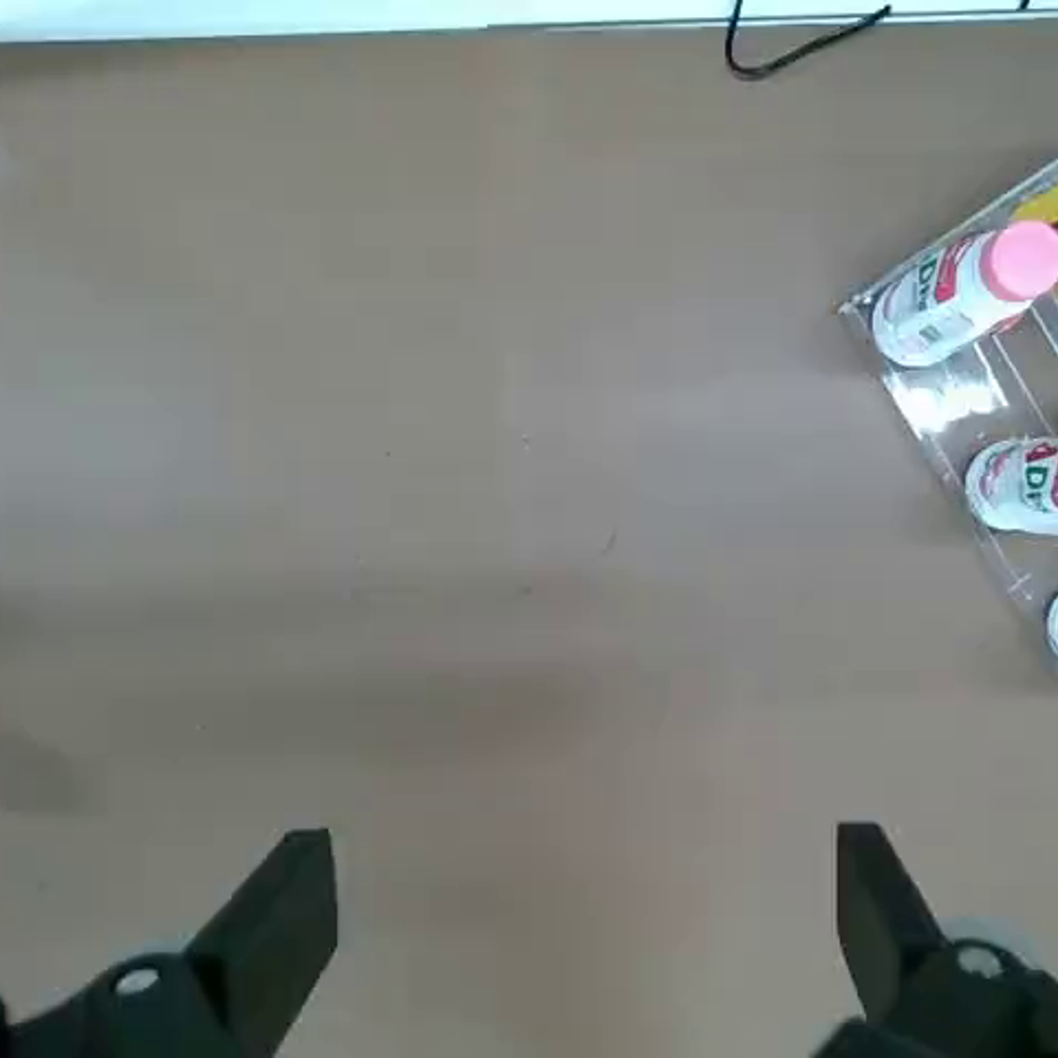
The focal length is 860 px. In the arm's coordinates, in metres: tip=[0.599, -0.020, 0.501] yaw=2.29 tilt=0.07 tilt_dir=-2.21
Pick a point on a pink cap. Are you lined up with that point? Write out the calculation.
Pink cap: pixel (1021, 263)
Spot straight below the gripper: (641, 576)
Offset right in the picture ≈ 0.201 m
Offset up in the picture ≈ 0.180 m
Picture right, in the arm's axes = (cos(yaw), sin(yaw)) = (cos(2.29), sin(2.29)) = (-0.659, 0.752)
Picture up, in the arm's axes = (-sin(yaw), cos(yaw)) = (-0.752, -0.659)
Move = offset right · picture right + offset up · picture up = 0.201 · (-0.659, 0.752) + 0.180 · (-0.752, -0.659) = (-0.268, 0.033) m
New position = tip + move = (0.599, -0.020) + (-0.268, 0.033) = (0.331, 0.013) m
Distance to move = √((-0.268)² + 0.033²) = 0.270 m
Lined up (within 0.02 m)? 0.270 ≥ 0.02, so no
